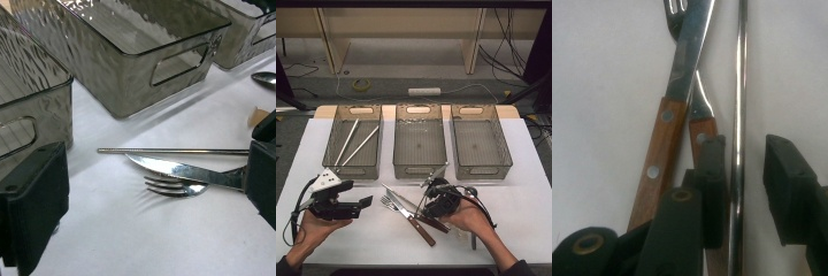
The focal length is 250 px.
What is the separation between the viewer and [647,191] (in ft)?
0.40

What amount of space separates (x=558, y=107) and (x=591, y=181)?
1.97 inches

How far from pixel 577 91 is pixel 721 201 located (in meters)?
0.12

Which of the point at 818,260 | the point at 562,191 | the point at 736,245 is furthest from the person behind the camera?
the point at 562,191

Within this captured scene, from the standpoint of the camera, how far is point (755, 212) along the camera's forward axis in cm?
11.7

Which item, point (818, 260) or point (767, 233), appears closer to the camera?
point (818, 260)

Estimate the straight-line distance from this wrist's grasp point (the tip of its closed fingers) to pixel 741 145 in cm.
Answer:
1.2

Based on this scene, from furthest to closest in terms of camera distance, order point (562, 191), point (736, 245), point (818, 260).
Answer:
point (562, 191)
point (736, 245)
point (818, 260)

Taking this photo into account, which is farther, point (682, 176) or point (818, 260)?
point (682, 176)

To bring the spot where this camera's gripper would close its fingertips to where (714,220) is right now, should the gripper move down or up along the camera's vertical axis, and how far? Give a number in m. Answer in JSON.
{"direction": "down", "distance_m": 0.017}

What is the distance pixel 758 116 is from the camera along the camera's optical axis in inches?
4.81

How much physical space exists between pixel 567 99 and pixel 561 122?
0.01 metres

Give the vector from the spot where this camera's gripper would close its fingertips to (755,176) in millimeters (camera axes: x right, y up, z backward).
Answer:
(8, -12, -7)

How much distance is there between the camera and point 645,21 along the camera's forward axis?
0.490ft

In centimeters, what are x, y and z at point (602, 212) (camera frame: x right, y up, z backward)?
(-4.6, -4.0, -14.1)

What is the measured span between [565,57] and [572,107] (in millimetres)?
33

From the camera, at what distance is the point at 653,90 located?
0.465 ft

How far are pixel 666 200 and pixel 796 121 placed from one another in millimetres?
80

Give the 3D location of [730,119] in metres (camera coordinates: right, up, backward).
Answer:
(0.021, 0.010, -0.126)

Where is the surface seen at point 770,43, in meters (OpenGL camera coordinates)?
(0.042, 0.049, -0.125)

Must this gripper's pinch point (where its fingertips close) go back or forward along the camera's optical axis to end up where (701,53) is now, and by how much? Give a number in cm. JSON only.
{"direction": "forward", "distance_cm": 2.5}

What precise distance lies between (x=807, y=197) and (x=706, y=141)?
4.1cm

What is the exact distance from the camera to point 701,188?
0.07m

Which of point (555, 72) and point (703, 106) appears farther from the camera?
point (555, 72)

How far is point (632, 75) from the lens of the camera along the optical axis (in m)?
0.15

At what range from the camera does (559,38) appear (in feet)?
0.55

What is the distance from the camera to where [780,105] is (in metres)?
0.12
